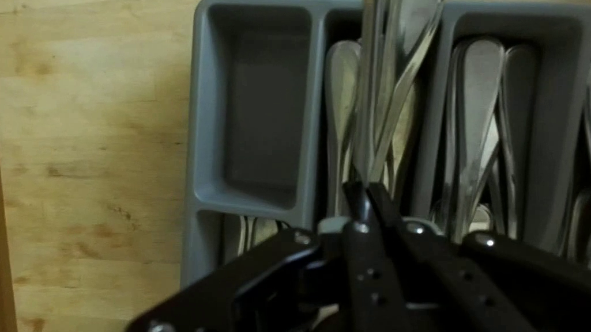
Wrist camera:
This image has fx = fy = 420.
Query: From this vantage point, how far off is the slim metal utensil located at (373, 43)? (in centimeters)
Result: 15.1
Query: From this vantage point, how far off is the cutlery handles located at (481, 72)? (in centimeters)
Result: 23.2
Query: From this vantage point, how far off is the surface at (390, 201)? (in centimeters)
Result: 15.2
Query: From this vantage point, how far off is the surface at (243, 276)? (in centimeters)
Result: 10.3
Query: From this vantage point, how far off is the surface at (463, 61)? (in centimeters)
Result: 23.3
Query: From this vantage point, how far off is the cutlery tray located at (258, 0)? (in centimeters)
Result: 22.5
